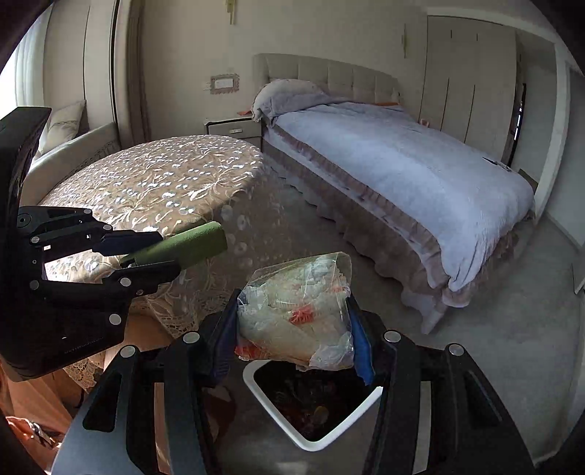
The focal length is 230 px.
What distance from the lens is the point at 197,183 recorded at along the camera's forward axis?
14.11 inches

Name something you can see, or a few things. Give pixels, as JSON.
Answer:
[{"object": "white rectangular black-lined waste bin", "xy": [311, 444]}, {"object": "grey floor", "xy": [494, 347]}]

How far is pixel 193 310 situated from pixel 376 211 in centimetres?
69.4

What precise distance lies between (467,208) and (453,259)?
0.477ft

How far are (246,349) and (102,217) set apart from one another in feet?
1.170

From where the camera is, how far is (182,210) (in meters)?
0.280

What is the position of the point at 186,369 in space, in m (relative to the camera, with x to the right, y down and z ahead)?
(-0.033, 0.040, 0.056)

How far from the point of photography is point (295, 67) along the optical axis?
5.468 feet

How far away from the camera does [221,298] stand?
0.386 metres

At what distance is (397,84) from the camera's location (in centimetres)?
214.7

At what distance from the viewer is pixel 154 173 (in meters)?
0.408

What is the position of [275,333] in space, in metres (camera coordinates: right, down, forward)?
(-0.007, 0.039, 0.089)

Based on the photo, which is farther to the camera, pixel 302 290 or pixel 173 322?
pixel 173 322

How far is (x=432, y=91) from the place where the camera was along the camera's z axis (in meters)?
2.252

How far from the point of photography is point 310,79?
1.774 metres

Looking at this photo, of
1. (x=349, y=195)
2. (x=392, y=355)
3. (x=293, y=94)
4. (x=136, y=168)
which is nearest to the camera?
(x=392, y=355)

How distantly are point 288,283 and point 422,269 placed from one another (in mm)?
676

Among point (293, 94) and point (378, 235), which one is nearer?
point (378, 235)
